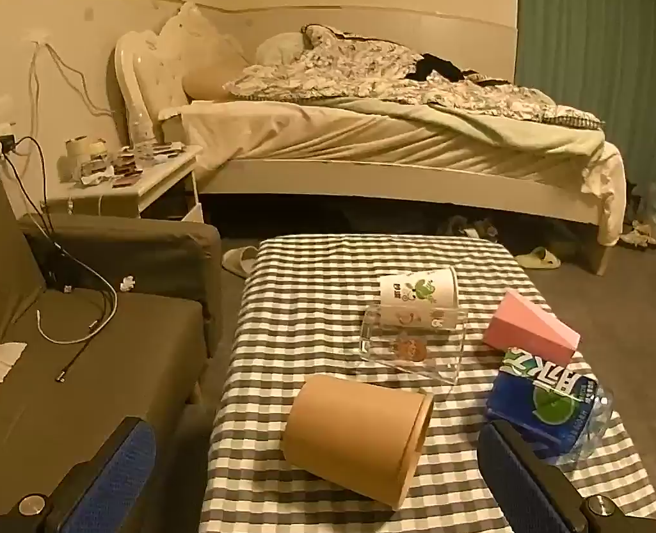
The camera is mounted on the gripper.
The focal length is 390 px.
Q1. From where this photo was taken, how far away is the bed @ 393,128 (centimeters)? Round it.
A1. 140

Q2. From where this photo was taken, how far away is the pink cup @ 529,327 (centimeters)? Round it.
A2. 36

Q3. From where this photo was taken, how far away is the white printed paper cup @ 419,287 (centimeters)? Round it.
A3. 40

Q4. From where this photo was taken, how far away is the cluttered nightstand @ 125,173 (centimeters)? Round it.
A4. 108

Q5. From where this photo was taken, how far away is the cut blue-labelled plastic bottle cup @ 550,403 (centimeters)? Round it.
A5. 27

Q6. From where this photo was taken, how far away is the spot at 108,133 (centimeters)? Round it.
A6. 134

